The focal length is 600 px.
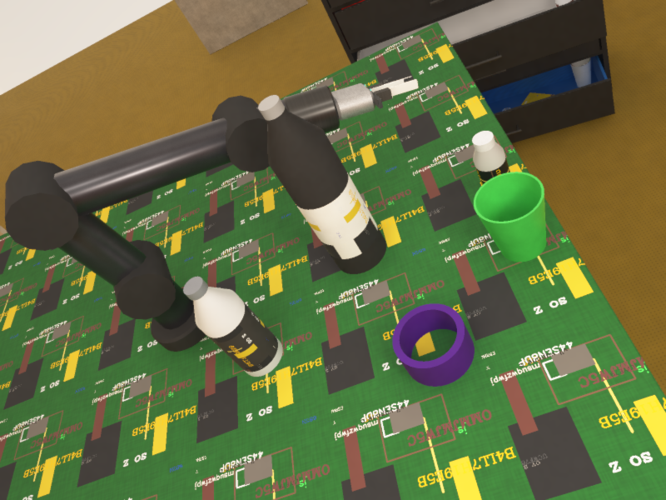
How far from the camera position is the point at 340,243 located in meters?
0.891

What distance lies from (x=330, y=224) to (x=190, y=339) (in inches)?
12.56

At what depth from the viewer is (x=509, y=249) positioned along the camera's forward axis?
2.647ft

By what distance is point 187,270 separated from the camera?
3.728ft

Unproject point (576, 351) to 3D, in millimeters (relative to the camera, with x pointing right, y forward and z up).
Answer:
(291, 713, -121)

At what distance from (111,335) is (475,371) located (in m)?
0.692

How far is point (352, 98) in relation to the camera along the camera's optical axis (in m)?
0.910

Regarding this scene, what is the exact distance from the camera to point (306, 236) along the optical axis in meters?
1.053

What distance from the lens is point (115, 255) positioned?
2.868ft

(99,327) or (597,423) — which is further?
(99,327)

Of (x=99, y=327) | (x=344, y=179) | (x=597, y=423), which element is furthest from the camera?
(x=99, y=327)

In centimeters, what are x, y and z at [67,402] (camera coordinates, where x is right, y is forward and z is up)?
(-46.3, 104.2, -26.7)

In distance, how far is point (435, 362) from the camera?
0.728 metres

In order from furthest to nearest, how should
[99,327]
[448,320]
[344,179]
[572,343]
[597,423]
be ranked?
[99,327] > [344,179] > [448,320] > [572,343] > [597,423]

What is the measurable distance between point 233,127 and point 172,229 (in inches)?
17.27

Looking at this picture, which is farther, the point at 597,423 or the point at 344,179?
the point at 344,179

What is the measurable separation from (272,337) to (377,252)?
0.207 meters

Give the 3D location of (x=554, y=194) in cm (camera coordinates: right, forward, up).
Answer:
(69.9, 188.1, 17.4)

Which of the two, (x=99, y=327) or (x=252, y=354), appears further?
(x=99, y=327)

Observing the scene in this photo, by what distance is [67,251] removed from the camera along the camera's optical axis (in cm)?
84.4

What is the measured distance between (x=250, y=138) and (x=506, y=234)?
395mm

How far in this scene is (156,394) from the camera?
963 mm

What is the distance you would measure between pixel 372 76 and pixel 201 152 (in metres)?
0.556
